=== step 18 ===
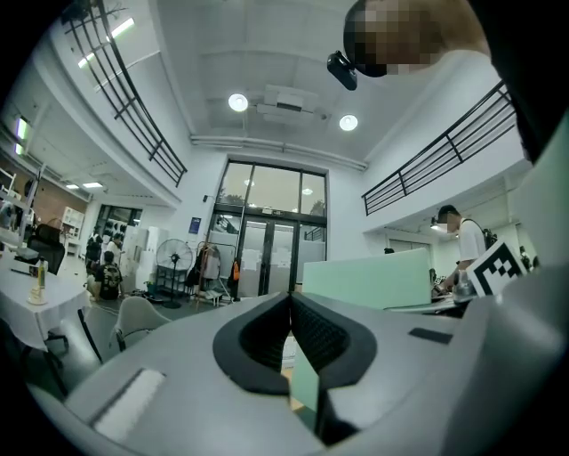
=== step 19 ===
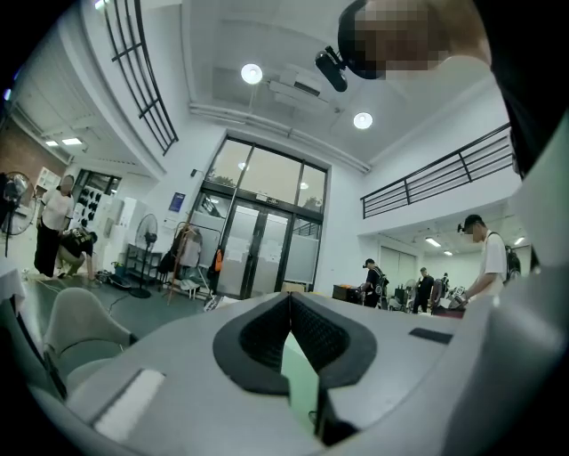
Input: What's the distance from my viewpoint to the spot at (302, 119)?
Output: 3.4 meters
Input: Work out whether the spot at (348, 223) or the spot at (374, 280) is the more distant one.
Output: The spot at (348, 223)
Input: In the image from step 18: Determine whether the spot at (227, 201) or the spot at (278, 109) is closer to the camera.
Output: The spot at (278, 109)
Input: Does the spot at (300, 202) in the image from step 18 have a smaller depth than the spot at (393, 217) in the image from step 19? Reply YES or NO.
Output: NO
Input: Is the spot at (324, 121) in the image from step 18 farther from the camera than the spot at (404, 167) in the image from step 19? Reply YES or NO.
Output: YES
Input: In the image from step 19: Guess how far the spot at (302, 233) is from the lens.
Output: 3.4 meters
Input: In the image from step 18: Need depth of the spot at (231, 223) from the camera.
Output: 3.4 meters
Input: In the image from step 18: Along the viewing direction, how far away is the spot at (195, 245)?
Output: 2.9 meters
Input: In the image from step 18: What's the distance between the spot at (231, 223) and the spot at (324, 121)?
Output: 3.9 meters
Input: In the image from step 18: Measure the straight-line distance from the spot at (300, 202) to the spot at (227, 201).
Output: 2.1 meters
